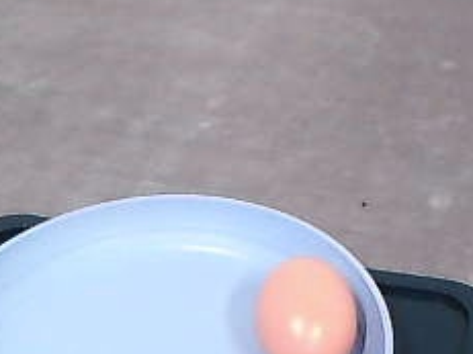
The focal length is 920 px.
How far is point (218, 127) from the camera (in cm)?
56.1
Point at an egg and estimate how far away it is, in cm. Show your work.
Location: (308, 303)
Endpoints: (256, 320), (357, 320)
Apparent size = 357 - 256 = 101 px
Real size: about 4.1 cm
Distance = focal length * real size / apparent size = 920 * 4.1 / 101 = 37.3 cm
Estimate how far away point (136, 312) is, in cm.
43.1
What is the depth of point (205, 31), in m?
0.65
